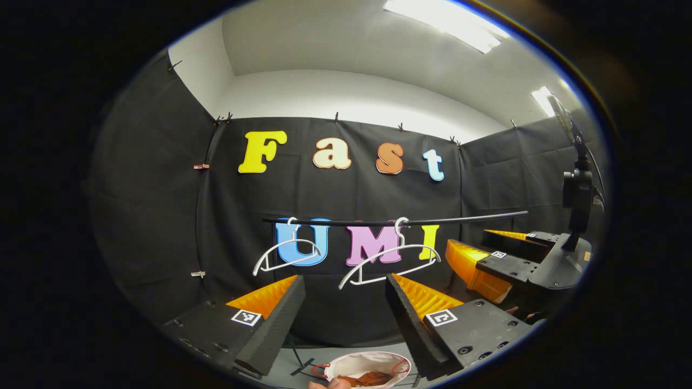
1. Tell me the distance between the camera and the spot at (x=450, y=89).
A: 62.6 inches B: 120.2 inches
A
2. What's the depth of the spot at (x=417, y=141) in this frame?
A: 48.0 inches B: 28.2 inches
A
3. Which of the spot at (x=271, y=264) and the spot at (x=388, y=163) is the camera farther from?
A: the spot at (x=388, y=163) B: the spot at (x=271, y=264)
A
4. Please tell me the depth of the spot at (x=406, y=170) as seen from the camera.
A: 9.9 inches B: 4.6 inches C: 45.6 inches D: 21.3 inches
C
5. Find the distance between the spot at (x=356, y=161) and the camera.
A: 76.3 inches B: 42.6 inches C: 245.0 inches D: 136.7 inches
B
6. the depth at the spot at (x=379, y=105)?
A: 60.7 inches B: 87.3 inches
A
